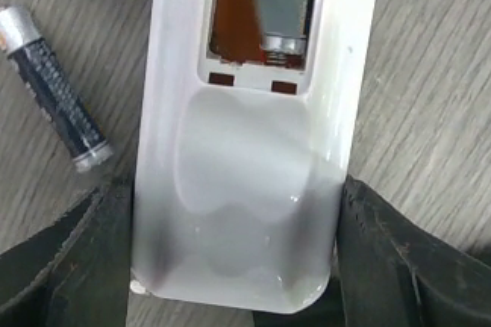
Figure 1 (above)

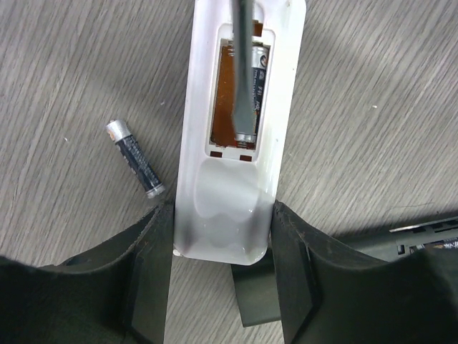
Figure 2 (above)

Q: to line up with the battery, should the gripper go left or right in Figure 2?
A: left
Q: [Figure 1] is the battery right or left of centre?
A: left
